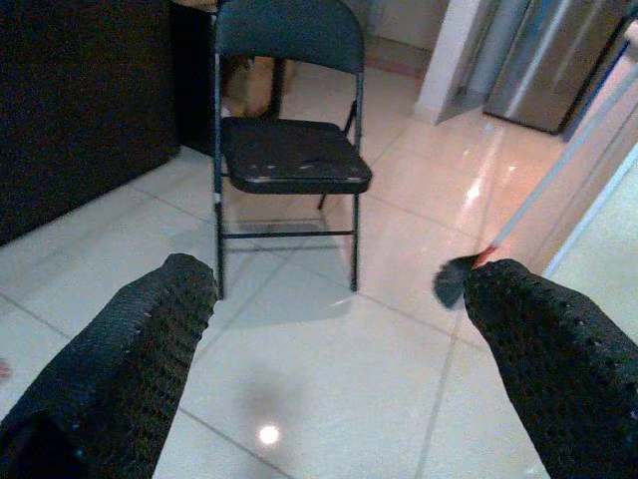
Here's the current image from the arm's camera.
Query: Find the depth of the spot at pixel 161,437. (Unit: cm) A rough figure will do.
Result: Approximately 8 cm.
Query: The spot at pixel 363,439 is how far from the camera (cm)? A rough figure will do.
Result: Looks like 84 cm.
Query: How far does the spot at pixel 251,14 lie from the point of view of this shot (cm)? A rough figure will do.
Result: Its depth is about 97 cm.
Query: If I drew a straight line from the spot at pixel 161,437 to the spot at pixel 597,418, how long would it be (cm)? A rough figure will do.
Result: Around 8 cm, point to point.
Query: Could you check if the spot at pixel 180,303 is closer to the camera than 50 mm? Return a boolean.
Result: False
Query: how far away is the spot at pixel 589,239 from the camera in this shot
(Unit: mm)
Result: Depth: 835 mm.
